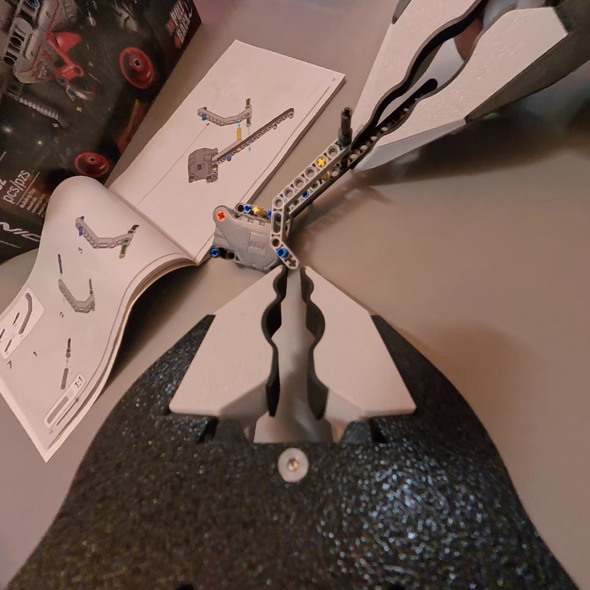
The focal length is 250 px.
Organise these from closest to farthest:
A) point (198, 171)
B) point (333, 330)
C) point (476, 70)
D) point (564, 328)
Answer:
point (333, 330), point (476, 70), point (564, 328), point (198, 171)

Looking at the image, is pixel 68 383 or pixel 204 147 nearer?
pixel 68 383

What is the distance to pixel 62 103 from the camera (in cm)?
18.8

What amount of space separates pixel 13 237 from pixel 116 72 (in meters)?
0.165

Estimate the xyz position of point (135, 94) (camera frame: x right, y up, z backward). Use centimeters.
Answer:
(-14.8, 18.7, -23.1)

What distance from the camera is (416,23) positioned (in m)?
0.122

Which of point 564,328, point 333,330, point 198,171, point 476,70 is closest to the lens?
point 333,330

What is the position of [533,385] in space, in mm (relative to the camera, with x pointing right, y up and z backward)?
(132, -50, -137)

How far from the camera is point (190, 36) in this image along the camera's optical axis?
0.257 m

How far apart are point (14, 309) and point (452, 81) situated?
1.176ft

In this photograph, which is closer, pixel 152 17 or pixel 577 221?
pixel 577 221

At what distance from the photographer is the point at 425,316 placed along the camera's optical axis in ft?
0.511

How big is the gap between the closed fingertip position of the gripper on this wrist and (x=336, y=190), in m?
0.080

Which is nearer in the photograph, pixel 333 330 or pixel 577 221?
pixel 333 330

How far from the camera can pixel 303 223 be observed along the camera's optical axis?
18.6 cm

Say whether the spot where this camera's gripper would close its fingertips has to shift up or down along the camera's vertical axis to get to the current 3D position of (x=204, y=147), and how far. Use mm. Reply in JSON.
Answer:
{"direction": "up", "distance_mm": 117}

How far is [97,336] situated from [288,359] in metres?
0.141

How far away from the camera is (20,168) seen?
0.180 meters

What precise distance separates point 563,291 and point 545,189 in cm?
6.8

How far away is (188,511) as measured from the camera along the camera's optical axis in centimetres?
4.4

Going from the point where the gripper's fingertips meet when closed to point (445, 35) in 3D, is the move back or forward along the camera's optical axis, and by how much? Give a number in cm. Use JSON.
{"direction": "back", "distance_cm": 2.8}

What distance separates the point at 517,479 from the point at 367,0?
14.99 inches

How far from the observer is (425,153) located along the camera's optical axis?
0.594 ft

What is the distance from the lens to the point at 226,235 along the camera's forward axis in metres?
0.158

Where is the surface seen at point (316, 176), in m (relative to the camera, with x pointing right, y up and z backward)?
(0.012, 0.067, -0.140)

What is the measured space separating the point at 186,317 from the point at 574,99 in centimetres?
31.2

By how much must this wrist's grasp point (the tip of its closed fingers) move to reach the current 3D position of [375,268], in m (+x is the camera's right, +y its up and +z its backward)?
(0.055, 0.003, -0.016)
